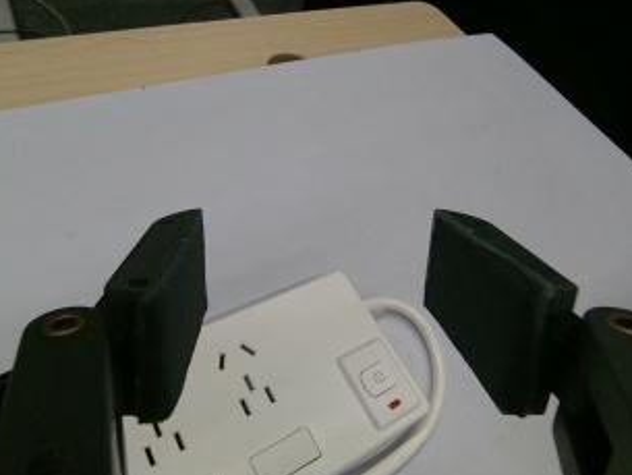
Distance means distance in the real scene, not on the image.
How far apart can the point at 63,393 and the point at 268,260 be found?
0.696 ft

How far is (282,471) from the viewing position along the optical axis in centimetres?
18.6

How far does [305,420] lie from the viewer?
20.1 cm

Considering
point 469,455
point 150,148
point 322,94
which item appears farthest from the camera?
point 322,94

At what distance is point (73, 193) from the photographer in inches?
10.19

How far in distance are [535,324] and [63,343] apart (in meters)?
0.07

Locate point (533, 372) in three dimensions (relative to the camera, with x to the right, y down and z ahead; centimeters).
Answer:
(3.4, 2.1, 7.2)

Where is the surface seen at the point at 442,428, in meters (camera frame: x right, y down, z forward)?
(0.067, 0.102, 0.244)

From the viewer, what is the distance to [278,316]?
22.4 cm

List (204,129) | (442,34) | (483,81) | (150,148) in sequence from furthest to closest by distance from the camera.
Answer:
1. (442,34)
2. (483,81)
3. (204,129)
4. (150,148)

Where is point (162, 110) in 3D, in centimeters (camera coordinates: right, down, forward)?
(-10.9, -9.0, 31.3)

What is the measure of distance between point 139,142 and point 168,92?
0.178ft

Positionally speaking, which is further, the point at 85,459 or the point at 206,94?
the point at 206,94

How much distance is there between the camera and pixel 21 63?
0.33 metres

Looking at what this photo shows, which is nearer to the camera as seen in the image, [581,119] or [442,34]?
[581,119]

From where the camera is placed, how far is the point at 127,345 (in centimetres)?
7.3

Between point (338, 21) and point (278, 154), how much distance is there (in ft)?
0.75

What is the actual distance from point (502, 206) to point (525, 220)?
2.0cm

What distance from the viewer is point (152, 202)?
0.27 m

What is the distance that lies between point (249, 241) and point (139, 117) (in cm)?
12.2

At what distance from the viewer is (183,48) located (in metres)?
0.38

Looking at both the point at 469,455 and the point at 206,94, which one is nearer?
the point at 469,455

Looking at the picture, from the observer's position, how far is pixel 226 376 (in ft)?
0.66
